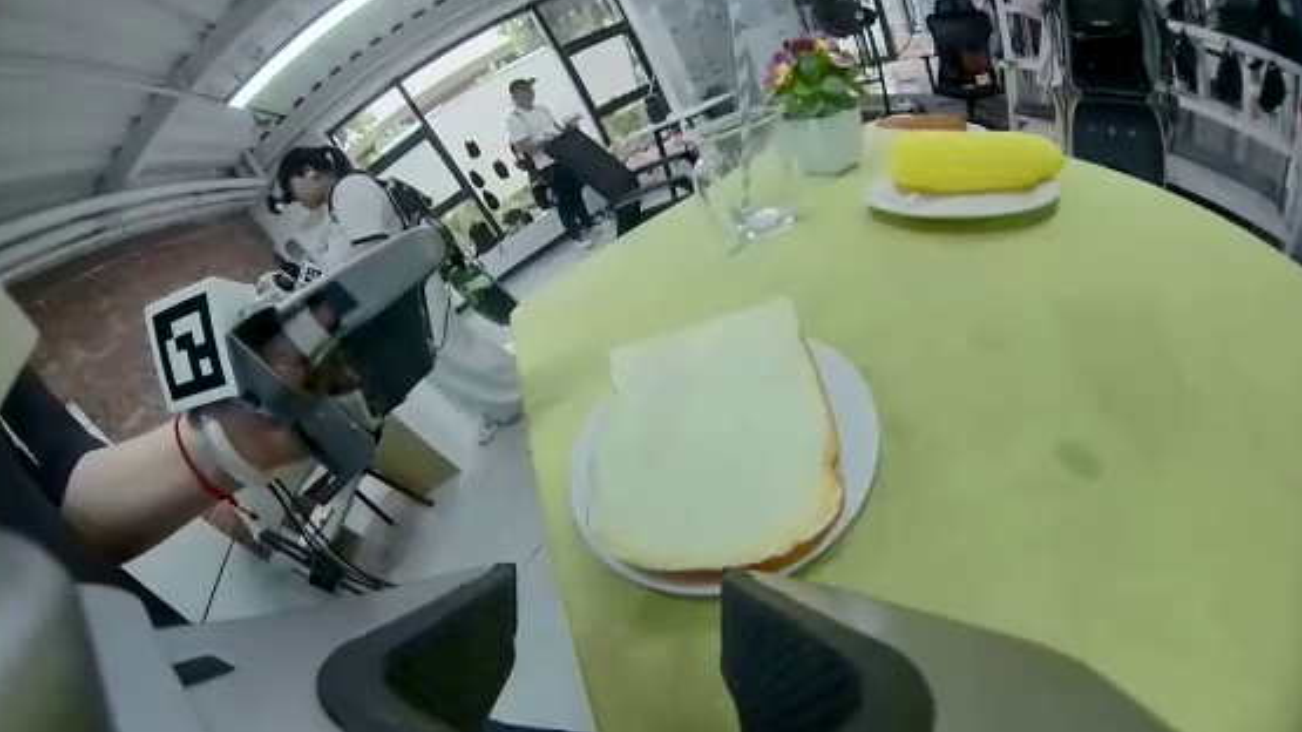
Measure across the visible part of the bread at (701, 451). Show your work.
Physical size ≈ 12.5 cm
Edge pixels: (588, 484), (832, 415)
Size in pixels = √((832 - 588)² + (484 - 415)²) = 254 px
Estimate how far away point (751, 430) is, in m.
0.16
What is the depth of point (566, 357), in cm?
31.5
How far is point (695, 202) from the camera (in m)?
0.45
